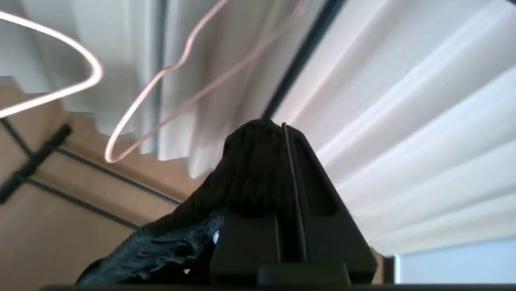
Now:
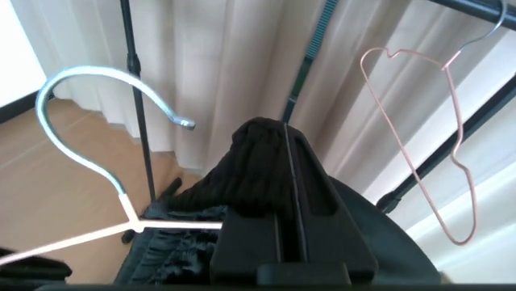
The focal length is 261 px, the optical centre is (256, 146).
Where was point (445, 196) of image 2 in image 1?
[334, 128]
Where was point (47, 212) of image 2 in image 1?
out of view
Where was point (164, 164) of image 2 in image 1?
[46, 108]
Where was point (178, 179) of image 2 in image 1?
[66, 126]
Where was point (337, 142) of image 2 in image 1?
[226, 74]
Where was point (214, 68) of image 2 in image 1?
out of view
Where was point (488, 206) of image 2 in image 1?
[371, 136]
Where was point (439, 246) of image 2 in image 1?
[333, 175]
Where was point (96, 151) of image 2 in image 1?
out of view
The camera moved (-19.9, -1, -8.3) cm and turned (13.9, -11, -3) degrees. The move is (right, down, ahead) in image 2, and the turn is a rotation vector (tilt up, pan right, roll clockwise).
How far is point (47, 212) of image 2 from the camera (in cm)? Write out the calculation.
In image 1: out of view, so can't triangulate
Estimated depth ≈ 107.4 cm
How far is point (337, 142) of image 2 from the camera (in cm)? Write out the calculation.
In image 1: (226, 74)
Lens distortion: small
Without the rotation = (226, 74) rotated by (-13.9, 11, 3) degrees = (279, 139)
Shift in x = 279 − 337 = -58 px
Pixels from centre = 279 − 256 = 23 px
Depth = (focal length × move right − pixels from centre × move ahead) / shift = (261 × (-19.9) − 23 × (-8.3)) / (-58) = (-5193.9 − (-190.9)) / (-58) = -5003 / (-58) = 86.3 cm
